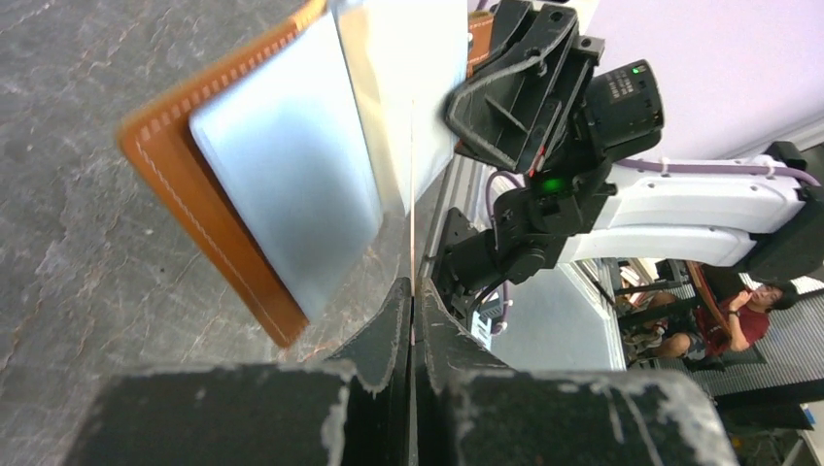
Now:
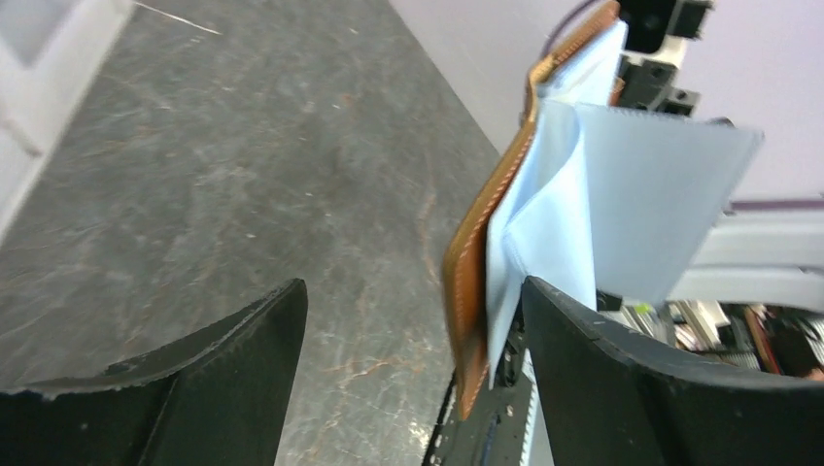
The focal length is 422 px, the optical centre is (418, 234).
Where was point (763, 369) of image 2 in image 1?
[697, 294]
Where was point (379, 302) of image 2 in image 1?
hidden
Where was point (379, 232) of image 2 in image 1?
hidden
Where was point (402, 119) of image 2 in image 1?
hidden
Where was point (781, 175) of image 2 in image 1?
[703, 115]
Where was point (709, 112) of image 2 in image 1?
[634, 56]
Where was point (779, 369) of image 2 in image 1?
[711, 295]
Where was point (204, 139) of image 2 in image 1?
[75, 125]
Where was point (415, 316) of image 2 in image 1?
[352, 295]
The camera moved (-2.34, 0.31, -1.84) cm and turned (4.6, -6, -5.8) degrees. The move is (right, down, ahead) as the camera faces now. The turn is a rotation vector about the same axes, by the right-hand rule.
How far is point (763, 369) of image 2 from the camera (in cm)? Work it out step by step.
Same point in image 1: (697, 294)
Lens distortion: small
With the camera's turn undone = (697, 294) rotated by (-4.6, 6, 5.8) degrees = (761, 369)
Disparity in x = 761 - 763 = -2 px, too small to triangulate
Depth ≈ 273.0 cm
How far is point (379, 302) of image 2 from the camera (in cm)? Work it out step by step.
Same point in image 1: hidden, so can't triangulate
Depth ≈ 37.4 cm
